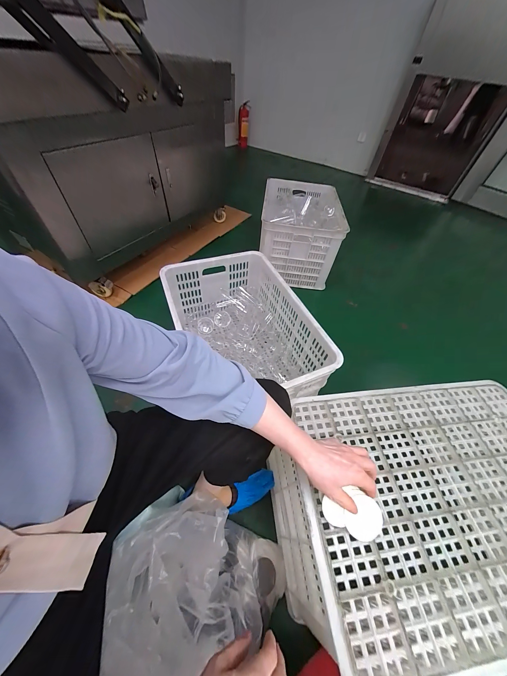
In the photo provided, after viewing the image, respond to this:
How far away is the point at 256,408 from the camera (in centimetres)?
36.8

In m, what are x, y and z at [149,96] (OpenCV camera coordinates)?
(-0.366, -0.845, 0.801)

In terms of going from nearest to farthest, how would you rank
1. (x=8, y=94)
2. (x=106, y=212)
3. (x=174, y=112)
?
(x=8, y=94) < (x=174, y=112) < (x=106, y=212)

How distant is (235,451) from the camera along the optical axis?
0.422 metres

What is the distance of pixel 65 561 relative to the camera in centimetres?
28.2

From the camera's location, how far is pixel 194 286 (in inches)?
36.63

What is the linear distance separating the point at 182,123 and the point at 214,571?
4.716 feet

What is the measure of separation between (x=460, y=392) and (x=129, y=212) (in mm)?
1514

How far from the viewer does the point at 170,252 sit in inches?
54.10

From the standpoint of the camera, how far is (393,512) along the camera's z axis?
410mm

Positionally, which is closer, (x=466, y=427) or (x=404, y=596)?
(x=404, y=596)

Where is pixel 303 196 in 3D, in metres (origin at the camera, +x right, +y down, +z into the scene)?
(0.285, -0.812, 1.314)

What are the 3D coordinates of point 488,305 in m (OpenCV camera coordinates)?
(1.683, -0.230, 1.635)

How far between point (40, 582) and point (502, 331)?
240.7cm

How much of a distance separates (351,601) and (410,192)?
110.94 inches

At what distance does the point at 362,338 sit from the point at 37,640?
7.207ft

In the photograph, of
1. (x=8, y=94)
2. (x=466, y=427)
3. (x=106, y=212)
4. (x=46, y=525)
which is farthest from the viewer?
(x=106, y=212)

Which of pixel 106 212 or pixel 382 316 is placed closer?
pixel 106 212

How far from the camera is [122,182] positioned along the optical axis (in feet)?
3.459

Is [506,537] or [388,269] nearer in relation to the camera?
[506,537]

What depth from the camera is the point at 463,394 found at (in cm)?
56.4

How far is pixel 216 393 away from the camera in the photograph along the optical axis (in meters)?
0.360

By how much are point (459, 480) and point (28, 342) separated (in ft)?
2.286
